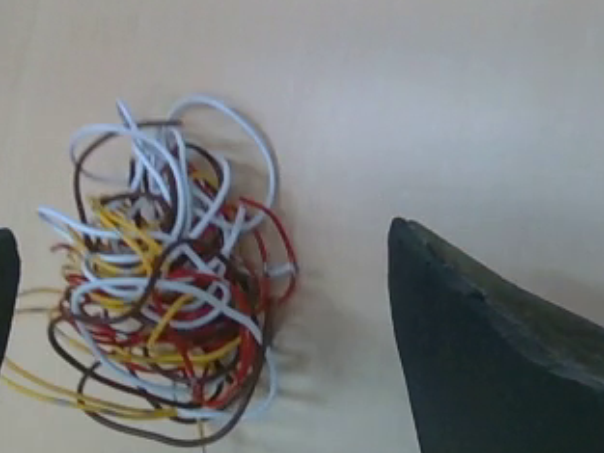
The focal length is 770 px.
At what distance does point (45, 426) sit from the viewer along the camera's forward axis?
268 mm

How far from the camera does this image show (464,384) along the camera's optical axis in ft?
0.357

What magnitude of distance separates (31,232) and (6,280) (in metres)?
0.145

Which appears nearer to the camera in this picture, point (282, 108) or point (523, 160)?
point (523, 160)

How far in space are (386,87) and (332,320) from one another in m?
0.068

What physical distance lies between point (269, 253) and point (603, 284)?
9.1 centimetres

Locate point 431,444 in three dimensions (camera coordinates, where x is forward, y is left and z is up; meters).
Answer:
(0.128, -0.020, -0.034)

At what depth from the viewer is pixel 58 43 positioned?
27.5 centimetres

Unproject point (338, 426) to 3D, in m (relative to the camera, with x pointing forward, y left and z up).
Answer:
(0.219, -0.009, -0.055)

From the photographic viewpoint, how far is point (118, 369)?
0.238 metres

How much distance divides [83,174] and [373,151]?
10.8cm

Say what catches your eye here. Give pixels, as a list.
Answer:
- cables [166, 274]

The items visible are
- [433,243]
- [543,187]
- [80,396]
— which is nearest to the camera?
[433,243]

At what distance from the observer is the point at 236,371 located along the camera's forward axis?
8.92 inches

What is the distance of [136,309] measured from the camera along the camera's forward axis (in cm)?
22.8

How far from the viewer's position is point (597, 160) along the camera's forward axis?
0.628 feet

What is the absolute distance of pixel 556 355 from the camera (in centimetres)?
8.7

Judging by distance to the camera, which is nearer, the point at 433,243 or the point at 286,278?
the point at 433,243
